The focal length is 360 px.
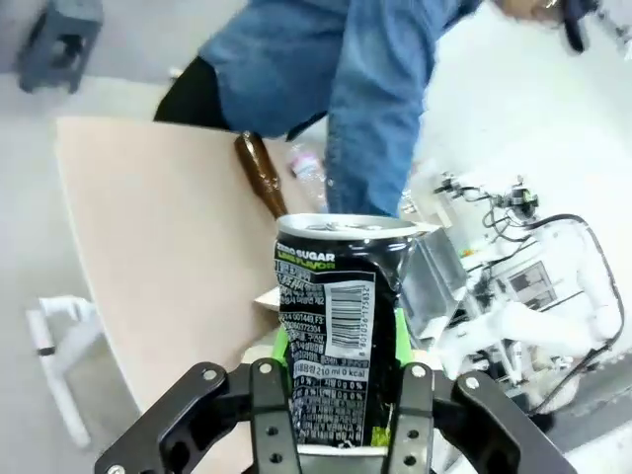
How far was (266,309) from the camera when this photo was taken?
552 millimetres

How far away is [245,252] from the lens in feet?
1.912

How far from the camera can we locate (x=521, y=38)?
255.1cm

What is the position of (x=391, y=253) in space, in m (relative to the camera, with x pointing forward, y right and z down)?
(0.108, 0.021, -0.001)

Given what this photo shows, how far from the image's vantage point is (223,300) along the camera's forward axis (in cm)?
49.8

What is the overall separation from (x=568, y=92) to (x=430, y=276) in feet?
9.629

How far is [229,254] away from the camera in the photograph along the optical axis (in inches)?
21.75

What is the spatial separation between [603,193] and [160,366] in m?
3.615

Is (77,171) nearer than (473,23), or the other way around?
(77,171)

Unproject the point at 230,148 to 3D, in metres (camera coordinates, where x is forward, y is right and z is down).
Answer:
(0.704, -0.193, -0.223)

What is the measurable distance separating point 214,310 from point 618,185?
3555mm

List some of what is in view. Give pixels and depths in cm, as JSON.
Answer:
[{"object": "black can", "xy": [336, 326], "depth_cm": 11.5}]

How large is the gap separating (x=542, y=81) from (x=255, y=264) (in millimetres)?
3371

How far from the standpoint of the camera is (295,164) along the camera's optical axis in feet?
2.824

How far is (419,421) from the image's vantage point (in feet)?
0.274

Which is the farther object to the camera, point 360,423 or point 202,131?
point 202,131

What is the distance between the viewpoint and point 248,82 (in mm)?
680

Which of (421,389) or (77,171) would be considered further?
(77,171)
